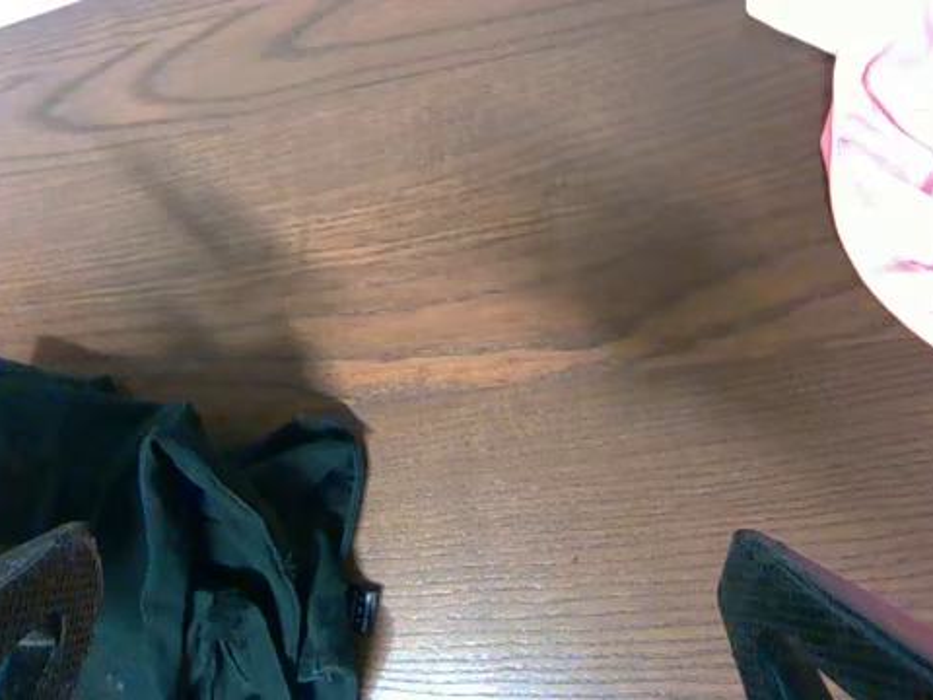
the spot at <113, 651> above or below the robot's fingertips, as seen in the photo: below
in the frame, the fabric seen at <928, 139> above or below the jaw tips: above
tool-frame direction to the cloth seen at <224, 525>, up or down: down
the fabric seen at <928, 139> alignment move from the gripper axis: right 223 millimeters; up 41 millimeters
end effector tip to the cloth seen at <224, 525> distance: 200 millimeters
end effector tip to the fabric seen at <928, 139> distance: 312 millimeters
